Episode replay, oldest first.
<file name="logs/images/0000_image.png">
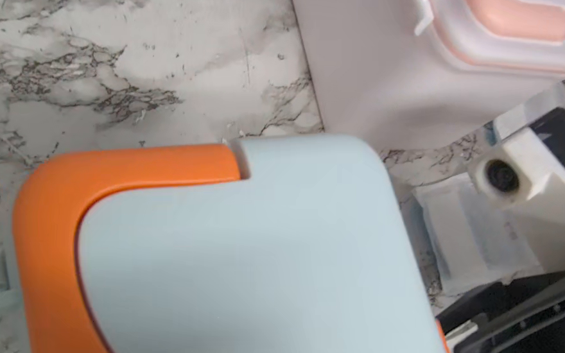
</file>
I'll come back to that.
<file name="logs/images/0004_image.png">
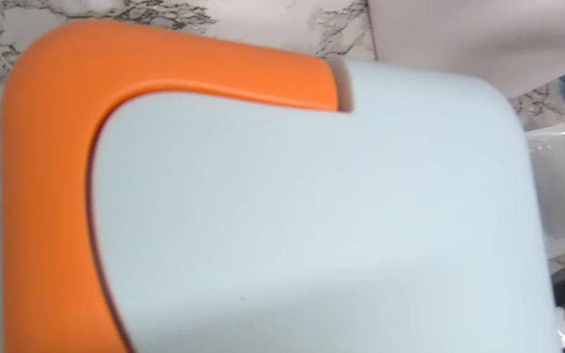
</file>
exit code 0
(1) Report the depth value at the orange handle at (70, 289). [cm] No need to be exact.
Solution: 7 cm.
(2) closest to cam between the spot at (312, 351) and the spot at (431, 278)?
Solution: The spot at (312, 351).
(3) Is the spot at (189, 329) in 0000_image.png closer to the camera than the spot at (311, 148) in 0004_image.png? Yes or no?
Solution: No.
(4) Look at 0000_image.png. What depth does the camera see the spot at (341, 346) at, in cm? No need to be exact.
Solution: 16 cm.
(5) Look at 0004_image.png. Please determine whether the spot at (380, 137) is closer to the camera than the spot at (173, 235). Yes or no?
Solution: No.
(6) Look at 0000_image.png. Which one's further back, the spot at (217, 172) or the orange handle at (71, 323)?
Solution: The spot at (217, 172).
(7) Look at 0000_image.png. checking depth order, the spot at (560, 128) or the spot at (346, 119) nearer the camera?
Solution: The spot at (560, 128).
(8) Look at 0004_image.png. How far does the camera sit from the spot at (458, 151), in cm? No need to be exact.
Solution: 13 cm.
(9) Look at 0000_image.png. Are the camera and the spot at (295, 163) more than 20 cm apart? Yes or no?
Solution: No.
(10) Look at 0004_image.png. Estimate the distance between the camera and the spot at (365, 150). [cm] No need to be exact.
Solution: 11 cm.
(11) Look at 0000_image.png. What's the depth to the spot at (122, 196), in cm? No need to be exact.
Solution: 14 cm.
